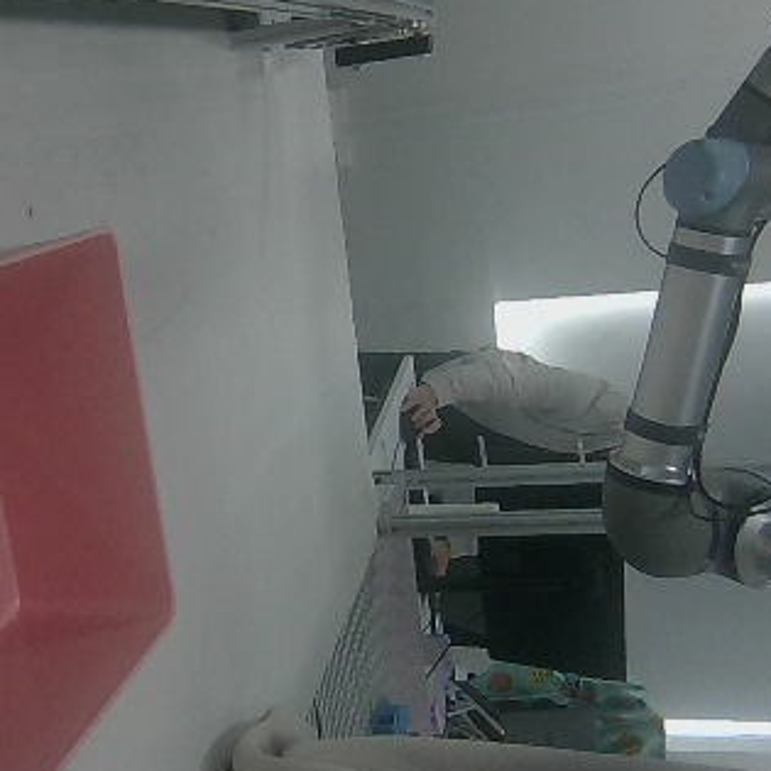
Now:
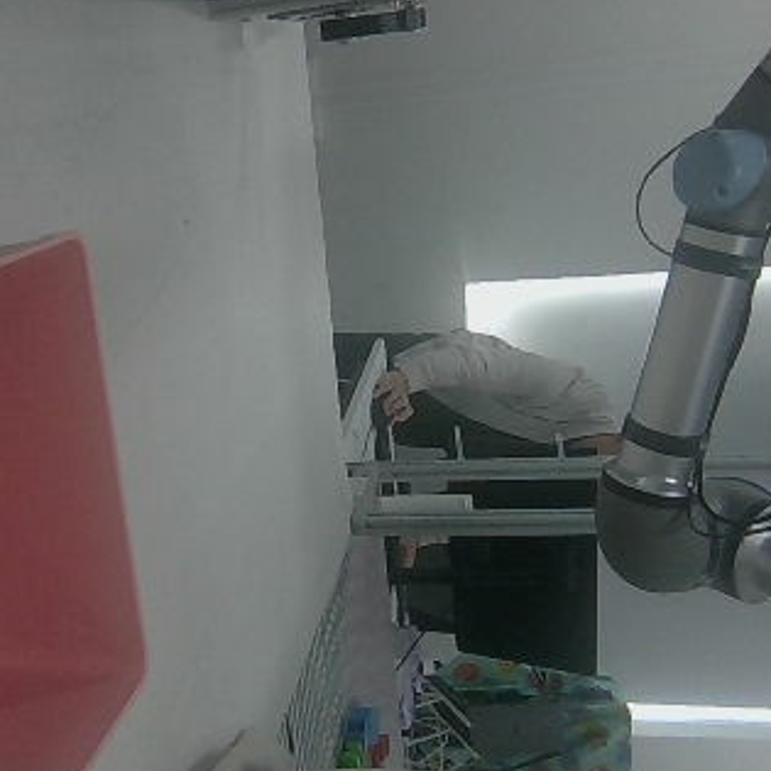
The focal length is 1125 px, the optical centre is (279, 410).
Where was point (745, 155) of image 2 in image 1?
[728, 160]
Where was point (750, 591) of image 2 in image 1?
[751, 574]
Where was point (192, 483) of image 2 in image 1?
[219, 472]
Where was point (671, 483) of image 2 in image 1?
[672, 471]
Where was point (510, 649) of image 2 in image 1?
[539, 656]
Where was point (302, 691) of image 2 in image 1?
[329, 679]
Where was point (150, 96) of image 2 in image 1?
[177, 119]
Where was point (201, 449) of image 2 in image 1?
[228, 442]
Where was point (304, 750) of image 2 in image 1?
[332, 735]
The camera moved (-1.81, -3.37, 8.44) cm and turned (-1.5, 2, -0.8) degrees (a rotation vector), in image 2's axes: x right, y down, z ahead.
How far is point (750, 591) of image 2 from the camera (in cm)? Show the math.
Match in image 1: (751, 574)
Lens distortion: small
Corrected for the turn = (751, 574) rotated by (1.5, -2, 0.8) degrees = (702, 548)
Disparity in x = 702 − 750 = -48 px
Pixels from centre = 702 − 279 = 423 px
Depth = (focal length × move right − pixels from centre × move ahead) ÷ disparity = (1125 × (-1.81) − 423 × 8.44) ÷ (-48) = (-2036.25 − 3570.12) ÷ (-48) = -5606.37 ÷ (-48) = 116.8 cm
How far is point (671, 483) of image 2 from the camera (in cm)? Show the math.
Match in image 1: (672, 471)
Lens distortion: small
Corrected for the turn = (672, 471) rotated by (1.5, -2, 0.8) degrees = (627, 446)
Disparity in x = 627 − 671 = -44 px
Pixels from centre = 627 − 279 = 348 px
Depth = (focal length × move right − pixels from centre × move ahead) ÷ disparity = (1125 × (-1.81) − 348 × 8.44) ÷ (-44) = (-2036.25 − 2937.12) ÷ (-44) = -4973.37 ÷ (-44) = 113.0 cm
